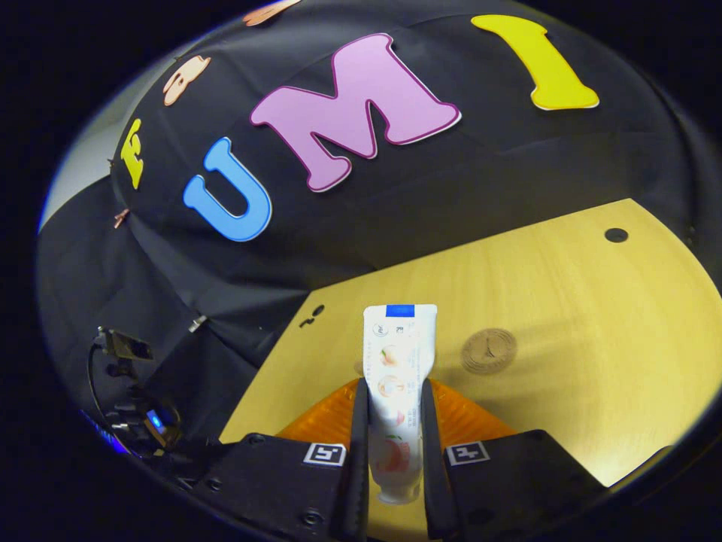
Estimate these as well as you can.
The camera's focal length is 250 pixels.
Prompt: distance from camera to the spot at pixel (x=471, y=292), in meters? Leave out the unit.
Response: 0.437

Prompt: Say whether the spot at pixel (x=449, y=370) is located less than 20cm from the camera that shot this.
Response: Nope

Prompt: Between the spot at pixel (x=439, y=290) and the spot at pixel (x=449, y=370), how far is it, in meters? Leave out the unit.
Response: 0.227

